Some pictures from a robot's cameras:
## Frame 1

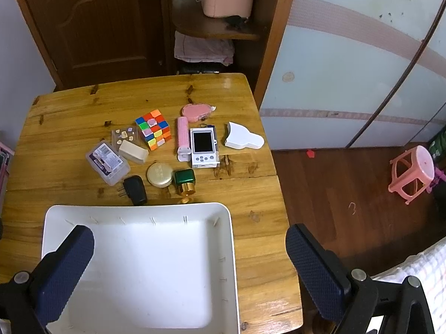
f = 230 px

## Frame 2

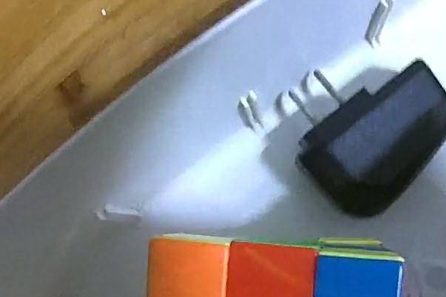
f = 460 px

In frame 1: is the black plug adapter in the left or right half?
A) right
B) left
B)
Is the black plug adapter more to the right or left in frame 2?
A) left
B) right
B)
